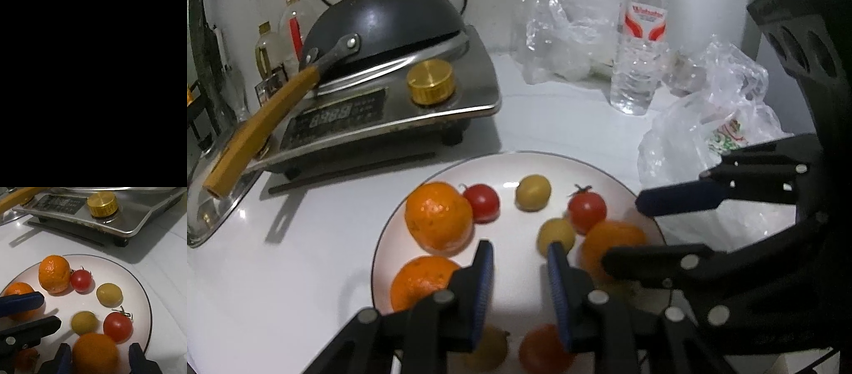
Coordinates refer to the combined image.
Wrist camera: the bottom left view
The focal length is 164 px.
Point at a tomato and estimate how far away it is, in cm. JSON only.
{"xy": [118, 327], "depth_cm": 14.4}
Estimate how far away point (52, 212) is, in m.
0.236
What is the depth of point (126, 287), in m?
0.177
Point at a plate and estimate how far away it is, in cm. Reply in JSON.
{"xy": [136, 295], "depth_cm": 16.6}
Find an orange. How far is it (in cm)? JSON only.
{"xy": [95, 357], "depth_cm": 11.6}
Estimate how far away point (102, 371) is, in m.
0.115
